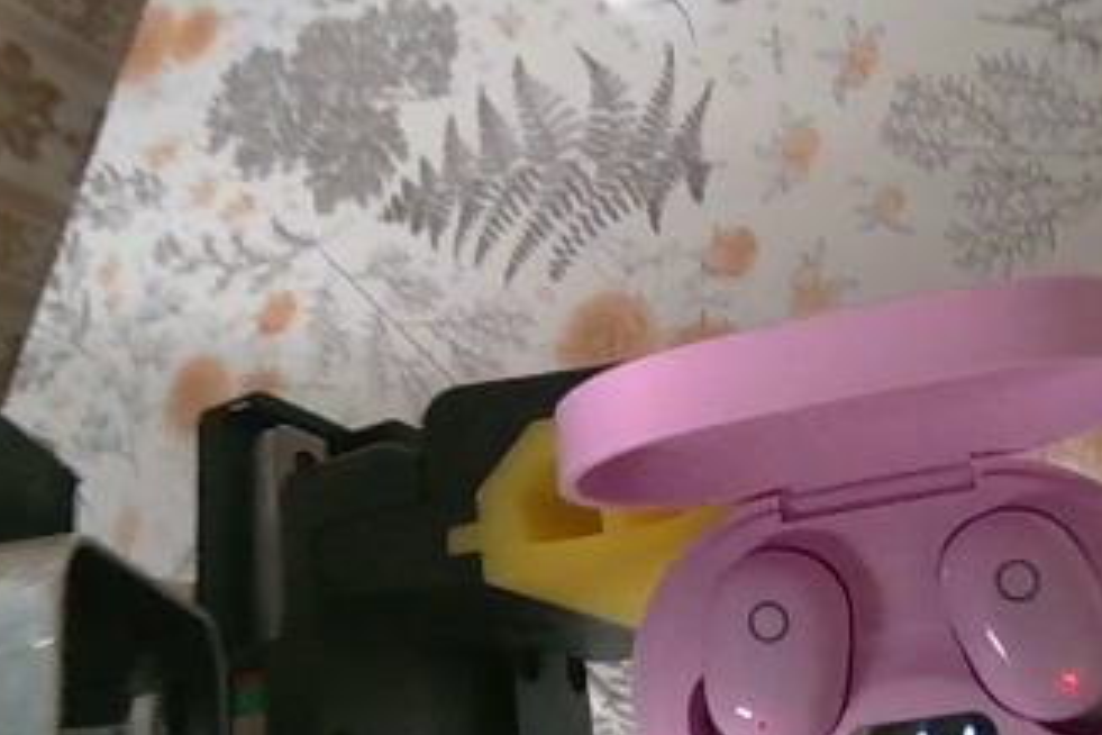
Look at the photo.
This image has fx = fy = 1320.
For the pink earbud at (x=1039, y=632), the stationary target, which direction must the pink charging case at (x=857, y=649) be moved horizontally in the image?
right

Is the pink earbud too big across to fit between gripper fingers set to 3 centimetres? Write 1 for yes and 0 for no.
0

